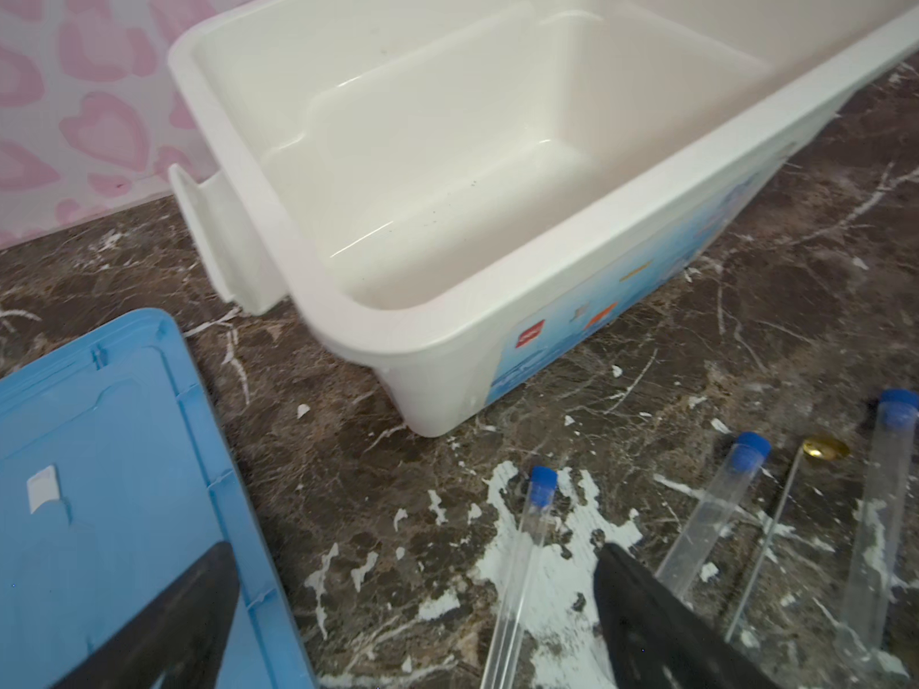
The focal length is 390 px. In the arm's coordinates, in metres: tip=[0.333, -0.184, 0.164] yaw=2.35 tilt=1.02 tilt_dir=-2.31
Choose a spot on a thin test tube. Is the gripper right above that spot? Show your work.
Thin test tube: at (528, 537)
Spot straight below the gripper: (431, 583)
Error right in the image ≈ 0.059 m
Error up in the image ≈ 0.021 m
Image right, in the arm's axes = (cos(yaw), sin(yaw)) = (cos(2.35), sin(2.35)) = (-0.703, 0.711)
Image up, in the arm's axes = (-sin(yaw), cos(yaw)) = (-0.711, -0.703)
Move = error right × image right + error up × image up = 0.059 × (-0.703, 0.711) + 0.021 × (-0.711, -0.703) = (-0.056, 0.027) m
Goal = tip + move = (0.333, -0.184) + (-0.056, 0.027) = (0.277, -0.157) m
Distance to move = √((-0.056)² + 0.027²) = 0.062 m
Lined up (within 0.02 m)? 0.062 ≥ 0.02, so no
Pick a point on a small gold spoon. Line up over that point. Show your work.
Small gold spoon: at (824, 448)
Spot straight below the gripper: (431, 583)
Error right in the image ≈ 0.242 m
Error up in the image ≈ 0.063 m
Image right, in the arm's axes = (cos(yaw), sin(yaw)) = (cos(2.35), sin(2.35)) = (-0.703, 0.711)
Image up, in the arm's axes = (-sin(yaw), cos(yaw)) = (-0.711, -0.703)
Move = error right × image right + error up × image up = 0.242 × (-0.703, 0.711) + 0.063 × (-0.711, -0.703) = (-0.215, 0.128) m
Goal = tip + move = (0.333, -0.184) + (-0.215, 0.128) = (0.118, -0.056) m
Distance to move = √((-0.215)² + 0.128²) = 0.250 m
Lined up before the move (within 0.02 m)? 0.250 ≥ 0.02, so no
